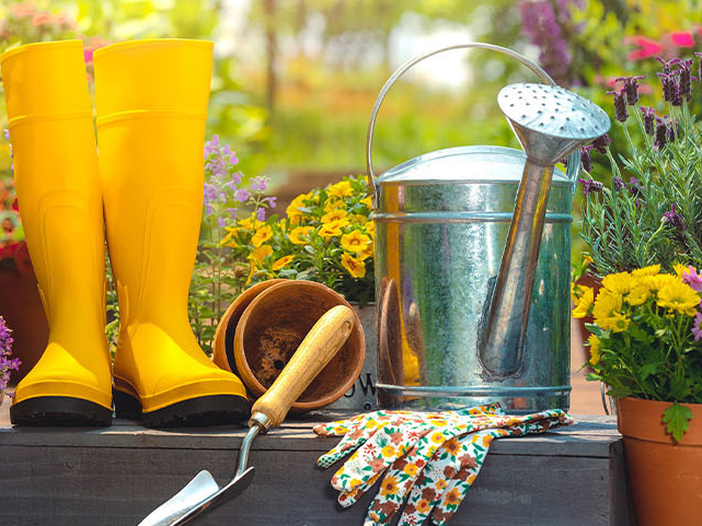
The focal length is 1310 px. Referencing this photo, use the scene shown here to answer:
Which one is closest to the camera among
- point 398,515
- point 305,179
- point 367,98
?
point 398,515

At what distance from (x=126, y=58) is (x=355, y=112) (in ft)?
38.6

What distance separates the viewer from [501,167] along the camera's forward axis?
7.94 ft

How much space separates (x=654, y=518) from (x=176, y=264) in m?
0.97

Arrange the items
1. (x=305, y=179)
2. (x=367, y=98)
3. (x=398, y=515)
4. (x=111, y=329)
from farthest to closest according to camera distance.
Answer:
1. (x=367, y=98)
2. (x=305, y=179)
3. (x=111, y=329)
4. (x=398, y=515)

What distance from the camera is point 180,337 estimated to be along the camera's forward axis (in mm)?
2419

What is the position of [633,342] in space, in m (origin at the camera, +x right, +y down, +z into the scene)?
(0.45, 0.13, 2.06)

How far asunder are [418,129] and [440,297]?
936cm

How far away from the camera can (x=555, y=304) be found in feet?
8.08

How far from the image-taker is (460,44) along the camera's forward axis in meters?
2.44

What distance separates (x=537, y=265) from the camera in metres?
2.40

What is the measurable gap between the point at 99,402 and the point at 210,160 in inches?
39.2

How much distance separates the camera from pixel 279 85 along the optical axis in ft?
48.4

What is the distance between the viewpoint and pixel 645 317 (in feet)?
6.72

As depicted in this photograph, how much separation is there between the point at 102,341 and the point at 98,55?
0.53 m

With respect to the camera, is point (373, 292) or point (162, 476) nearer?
point (162, 476)

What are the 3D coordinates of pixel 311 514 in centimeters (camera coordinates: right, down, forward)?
(-7, 43, 222)

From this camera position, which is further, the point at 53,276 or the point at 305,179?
the point at 305,179

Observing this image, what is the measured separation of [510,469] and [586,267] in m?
0.80

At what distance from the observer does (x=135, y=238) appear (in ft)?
7.94

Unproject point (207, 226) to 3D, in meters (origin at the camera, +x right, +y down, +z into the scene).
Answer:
(-0.35, -0.09, 3.24)

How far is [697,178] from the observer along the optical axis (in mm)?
2613
